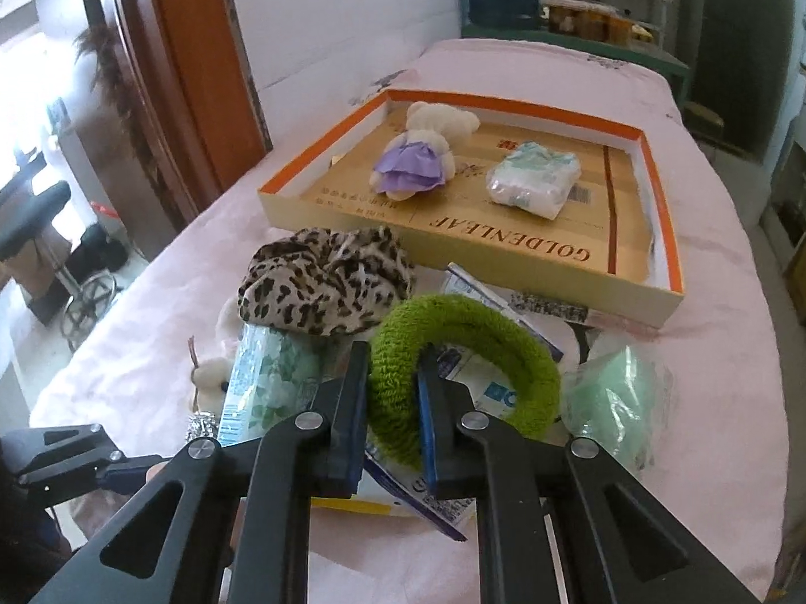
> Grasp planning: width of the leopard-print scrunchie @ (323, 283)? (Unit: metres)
0.075
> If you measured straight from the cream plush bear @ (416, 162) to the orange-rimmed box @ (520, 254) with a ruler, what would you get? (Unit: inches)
4.5
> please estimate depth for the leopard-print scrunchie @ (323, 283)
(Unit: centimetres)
14.2
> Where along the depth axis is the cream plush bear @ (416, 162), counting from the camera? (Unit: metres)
0.255
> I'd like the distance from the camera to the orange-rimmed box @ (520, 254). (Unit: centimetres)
18.2
